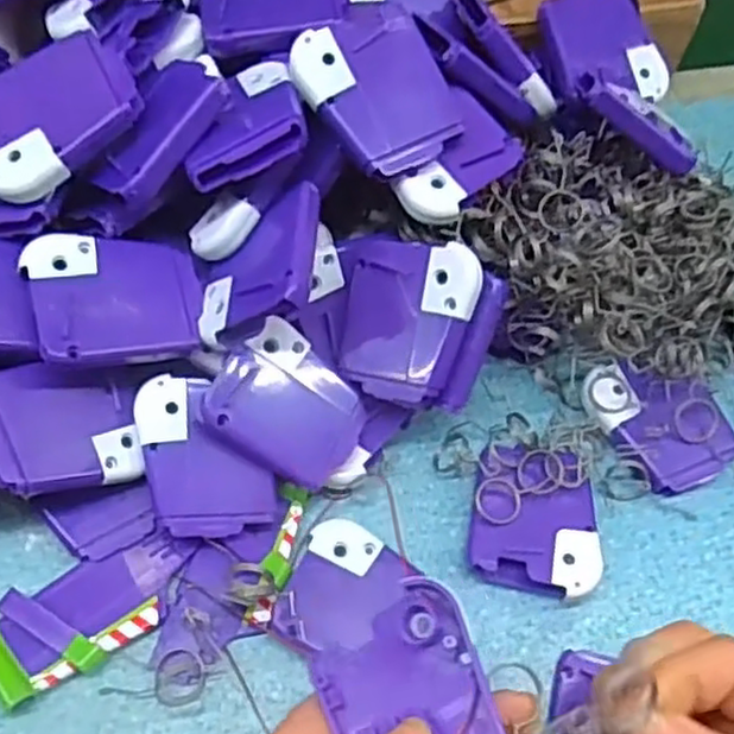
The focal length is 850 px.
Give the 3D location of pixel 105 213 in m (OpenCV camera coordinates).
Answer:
(-0.099, -0.058, 0.322)

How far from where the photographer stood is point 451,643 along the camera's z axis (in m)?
0.251

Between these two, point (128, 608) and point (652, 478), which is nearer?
point (128, 608)

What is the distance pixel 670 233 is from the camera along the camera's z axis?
371 millimetres

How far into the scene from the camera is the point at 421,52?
0.336m

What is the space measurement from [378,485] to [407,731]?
129 millimetres

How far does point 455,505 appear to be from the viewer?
352 mm

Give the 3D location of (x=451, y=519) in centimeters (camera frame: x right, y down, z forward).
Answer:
(3.5, 6.4, 34.9)

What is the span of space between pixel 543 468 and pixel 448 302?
0.083 metres

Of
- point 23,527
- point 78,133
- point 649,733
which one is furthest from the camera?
point 23,527

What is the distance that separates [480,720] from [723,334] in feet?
0.744

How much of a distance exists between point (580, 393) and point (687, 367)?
0.045 meters

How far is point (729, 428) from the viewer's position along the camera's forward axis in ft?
1.219

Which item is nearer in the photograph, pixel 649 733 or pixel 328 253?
pixel 649 733

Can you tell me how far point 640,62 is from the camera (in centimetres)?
40.8

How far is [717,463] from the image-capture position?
35.7 centimetres

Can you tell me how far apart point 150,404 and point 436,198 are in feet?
0.449

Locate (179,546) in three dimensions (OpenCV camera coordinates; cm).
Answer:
(-7.3, 7.0, 32.6)

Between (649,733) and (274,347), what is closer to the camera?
(649,733)

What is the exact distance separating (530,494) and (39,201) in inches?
8.63

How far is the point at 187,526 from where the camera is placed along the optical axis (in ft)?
1.045

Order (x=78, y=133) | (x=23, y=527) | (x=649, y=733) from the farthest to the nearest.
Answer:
(x=23, y=527), (x=78, y=133), (x=649, y=733)

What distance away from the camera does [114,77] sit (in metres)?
0.311
